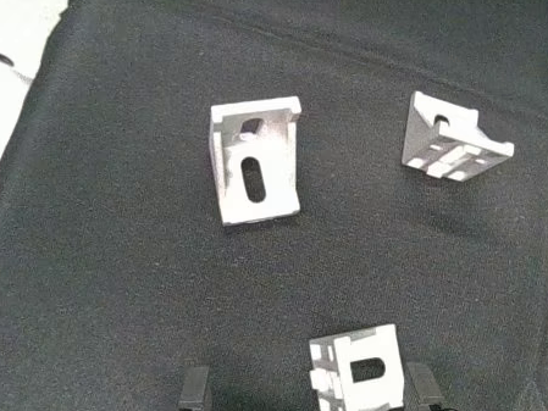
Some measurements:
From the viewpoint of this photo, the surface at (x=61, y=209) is 205 mm away.
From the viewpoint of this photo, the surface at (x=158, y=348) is 198 mm away.
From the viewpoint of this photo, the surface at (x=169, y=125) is 223 mm away.
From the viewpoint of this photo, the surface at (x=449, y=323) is 225 mm away.
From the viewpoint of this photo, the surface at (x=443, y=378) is 218 mm away.
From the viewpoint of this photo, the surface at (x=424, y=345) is 220 mm away.
